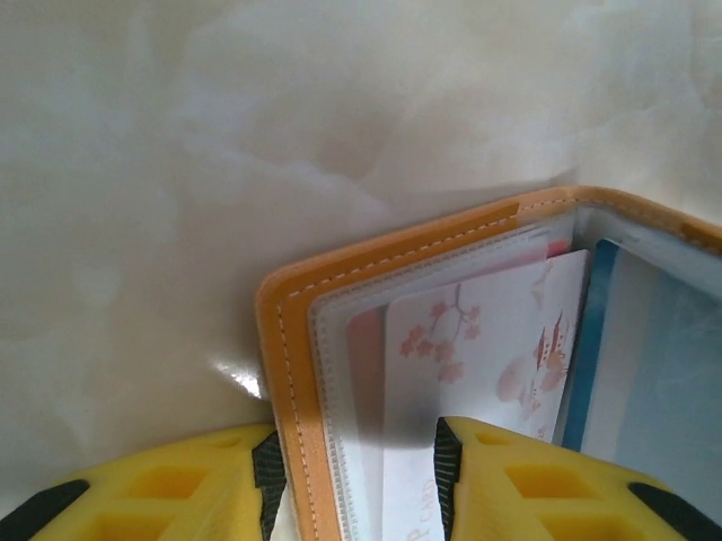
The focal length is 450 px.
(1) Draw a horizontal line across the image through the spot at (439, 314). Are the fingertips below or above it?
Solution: below
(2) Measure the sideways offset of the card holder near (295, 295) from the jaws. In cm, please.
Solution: left: 1.1
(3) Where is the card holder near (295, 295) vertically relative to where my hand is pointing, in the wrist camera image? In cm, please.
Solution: up: 3.6
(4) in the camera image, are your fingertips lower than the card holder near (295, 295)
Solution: yes
